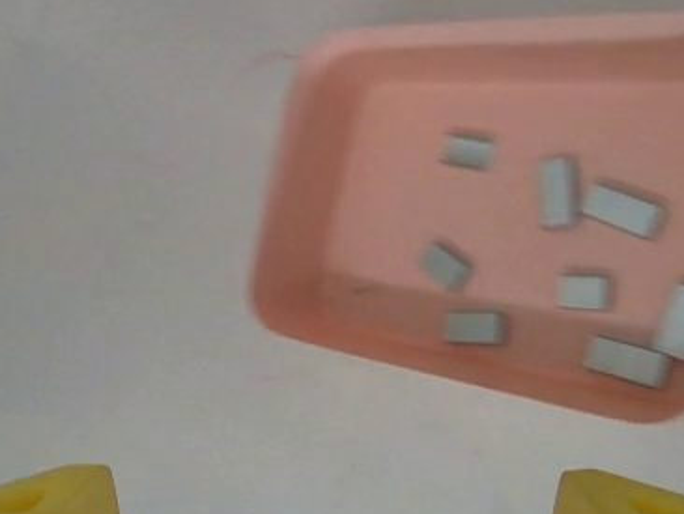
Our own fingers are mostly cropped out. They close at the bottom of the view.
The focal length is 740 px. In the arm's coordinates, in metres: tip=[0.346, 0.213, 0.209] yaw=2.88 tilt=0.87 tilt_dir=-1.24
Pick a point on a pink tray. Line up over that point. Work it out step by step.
Pink tray: pixel (516, 38)
Spot straight below the gripper: (641, 442)
Gap right in the picture ≈ -0.027 m
Gap up in the picture ≈ 0.147 m
Picture right, in the arm's axes = (cos(yaw), sin(yaw)) = (cos(2.88), sin(2.88)) = (-0.966, 0.259)
Picture up, in the arm's axes = (-sin(yaw), cos(yaw)) = (-0.259, -0.966)
Move = gap right × picture right + gap up × picture up = -0.027 × (-0.966, 0.259) + 0.147 × (-0.259, -0.966) = (-0.012, -0.149) m
Goal = tip + move = (0.346, 0.213) + (-0.012, -0.149) = (0.334, 0.064) m
Distance to move = √((-0.012)² + (-0.149)²) = 0.149 m
Lined up before moving (within 0.02 m)? 0.149 ≥ 0.02, so no
